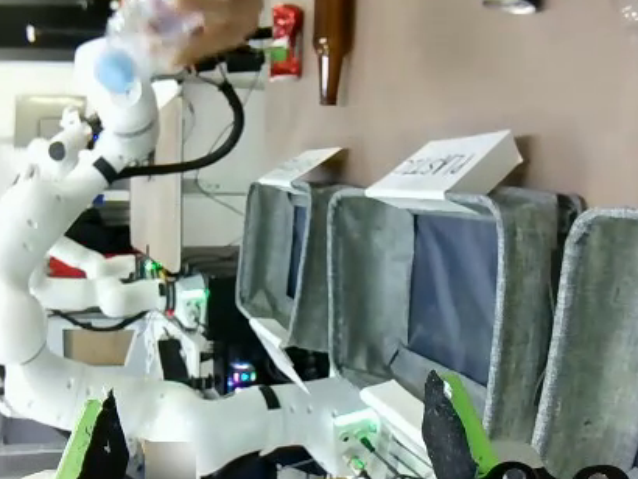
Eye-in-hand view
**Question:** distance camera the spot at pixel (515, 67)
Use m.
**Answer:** Around 0.507 m

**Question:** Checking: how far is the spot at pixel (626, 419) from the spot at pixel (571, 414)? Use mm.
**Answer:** Around 51 mm

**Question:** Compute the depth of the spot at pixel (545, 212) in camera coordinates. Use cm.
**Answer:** Around 42.3 cm

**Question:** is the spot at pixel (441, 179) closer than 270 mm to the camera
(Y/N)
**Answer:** N

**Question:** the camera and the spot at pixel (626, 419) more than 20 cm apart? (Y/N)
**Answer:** Y

